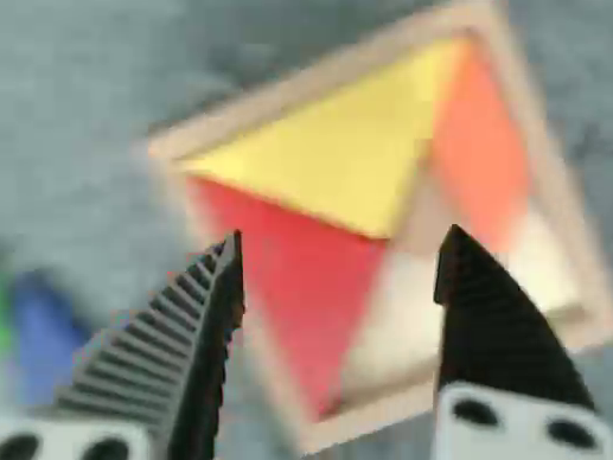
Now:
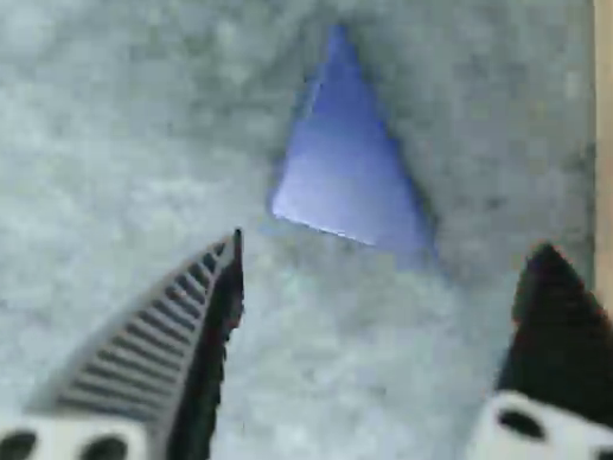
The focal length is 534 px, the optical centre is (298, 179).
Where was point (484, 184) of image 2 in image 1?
hidden
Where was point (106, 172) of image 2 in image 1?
out of view
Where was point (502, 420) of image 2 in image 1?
on the gripper
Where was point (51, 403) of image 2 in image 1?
on the gripper
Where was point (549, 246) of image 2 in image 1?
on the gripper
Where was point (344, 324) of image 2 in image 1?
out of view
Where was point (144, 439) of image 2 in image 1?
on the gripper
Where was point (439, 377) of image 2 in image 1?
out of view
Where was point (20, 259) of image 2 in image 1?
out of view
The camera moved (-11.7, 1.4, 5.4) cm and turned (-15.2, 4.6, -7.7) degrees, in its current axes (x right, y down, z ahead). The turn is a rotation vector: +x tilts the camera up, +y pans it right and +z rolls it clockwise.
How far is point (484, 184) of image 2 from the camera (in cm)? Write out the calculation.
Match in image 1: hidden, so can't triangulate
Depth by eye ≈ 14.0 cm
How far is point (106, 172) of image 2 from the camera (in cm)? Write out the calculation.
Match in image 1: out of view, so can't triangulate
Depth by eye ≈ 13.8 cm
